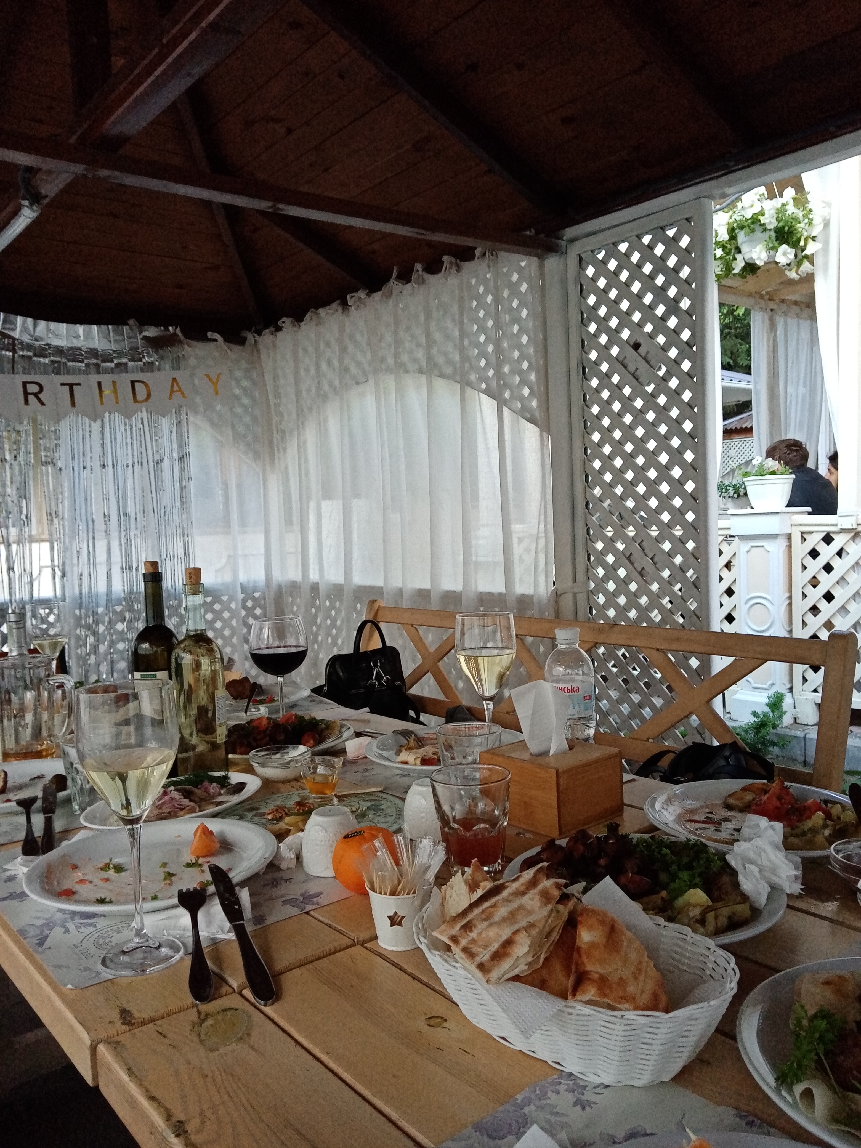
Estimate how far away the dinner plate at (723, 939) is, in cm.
85.9
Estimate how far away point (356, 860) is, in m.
0.86
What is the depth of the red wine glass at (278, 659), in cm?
153.0
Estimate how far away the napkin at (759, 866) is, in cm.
83.2
